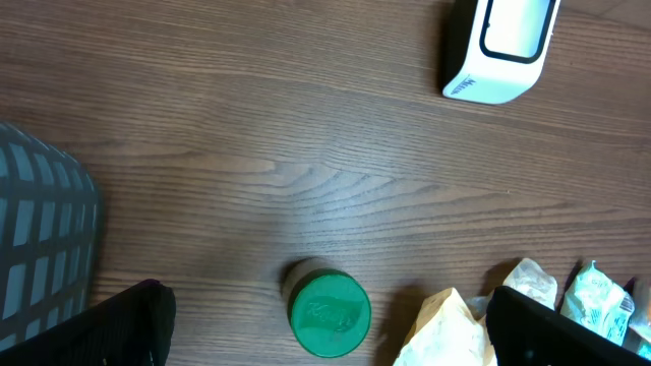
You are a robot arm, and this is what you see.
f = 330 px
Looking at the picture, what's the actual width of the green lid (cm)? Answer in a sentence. I'd put it at 6.3 centimeters.
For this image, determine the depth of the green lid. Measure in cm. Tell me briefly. Approximately 25.9 centimeters.
